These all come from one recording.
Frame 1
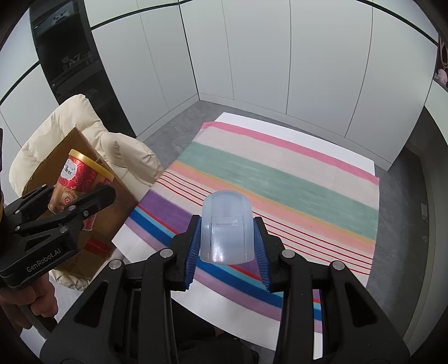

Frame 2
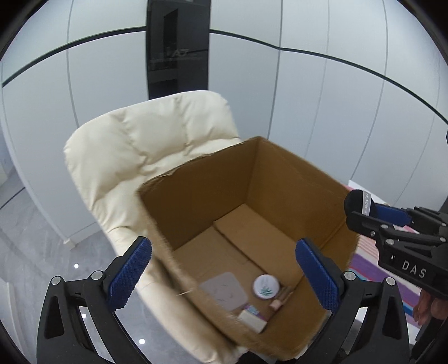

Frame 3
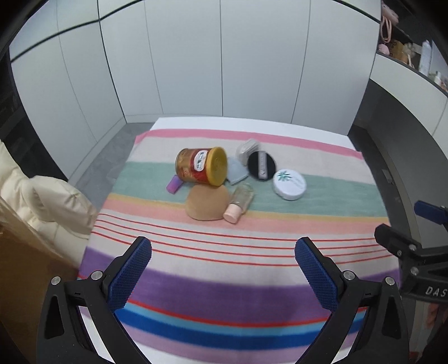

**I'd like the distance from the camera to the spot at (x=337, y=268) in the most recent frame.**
6.6 centimeters

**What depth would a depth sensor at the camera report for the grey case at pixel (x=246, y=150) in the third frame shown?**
28.5 centimeters

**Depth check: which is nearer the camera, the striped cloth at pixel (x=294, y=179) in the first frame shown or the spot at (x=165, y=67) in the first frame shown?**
the striped cloth at pixel (x=294, y=179) in the first frame shown

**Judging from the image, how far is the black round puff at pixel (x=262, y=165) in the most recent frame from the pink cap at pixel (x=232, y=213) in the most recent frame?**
10.4 centimeters

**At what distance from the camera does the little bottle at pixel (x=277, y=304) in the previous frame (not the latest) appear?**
27.3 centimeters

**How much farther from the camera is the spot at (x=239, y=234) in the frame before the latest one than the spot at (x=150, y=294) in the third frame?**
24.6 centimeters

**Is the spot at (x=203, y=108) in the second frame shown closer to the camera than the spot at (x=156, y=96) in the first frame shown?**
yep

